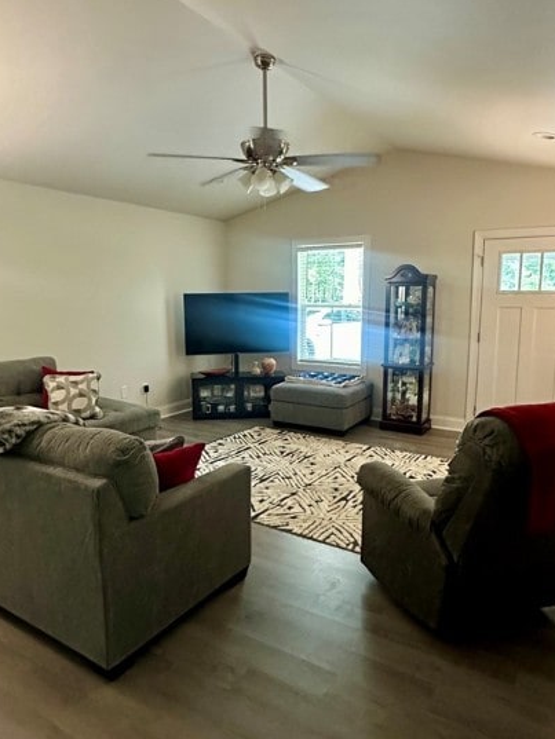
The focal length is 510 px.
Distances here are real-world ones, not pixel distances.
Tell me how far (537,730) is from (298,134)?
14.7 feet

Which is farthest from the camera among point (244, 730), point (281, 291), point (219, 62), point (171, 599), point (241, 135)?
point (281, 291)

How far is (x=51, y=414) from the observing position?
2.24 meters

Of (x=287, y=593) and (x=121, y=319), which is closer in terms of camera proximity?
(x=287, y=593)

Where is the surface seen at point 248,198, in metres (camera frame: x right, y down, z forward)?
(-0.35, -2.06, 6.10)

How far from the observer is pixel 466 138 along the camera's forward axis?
4036mm

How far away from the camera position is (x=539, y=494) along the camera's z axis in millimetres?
1750

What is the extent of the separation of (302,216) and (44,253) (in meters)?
2.94

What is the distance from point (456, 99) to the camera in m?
3.02

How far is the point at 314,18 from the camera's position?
2.31 metres

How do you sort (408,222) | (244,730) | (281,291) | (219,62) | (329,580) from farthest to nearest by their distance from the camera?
1. (281,291)
2. (408,222)
3. (219,62)
4. (329,580)
5. (244,730)

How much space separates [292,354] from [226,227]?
1949mm

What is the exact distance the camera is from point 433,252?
5310 mm

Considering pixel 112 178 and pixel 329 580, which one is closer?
pixel 329 580

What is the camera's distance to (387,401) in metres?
5.45

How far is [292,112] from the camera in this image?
164 inches

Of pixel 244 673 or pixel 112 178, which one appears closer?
pixel 244 673

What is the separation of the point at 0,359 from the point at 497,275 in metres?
4.66

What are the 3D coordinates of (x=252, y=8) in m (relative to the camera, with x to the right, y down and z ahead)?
(-0.12, -1.72, 2.41)

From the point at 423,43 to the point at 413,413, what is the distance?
12.0 ft

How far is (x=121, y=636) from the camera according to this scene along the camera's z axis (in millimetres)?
1964

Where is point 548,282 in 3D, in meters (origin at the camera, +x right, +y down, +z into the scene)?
(2.51, -0.80, 4.70)

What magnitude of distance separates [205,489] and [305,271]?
4346 millimetres
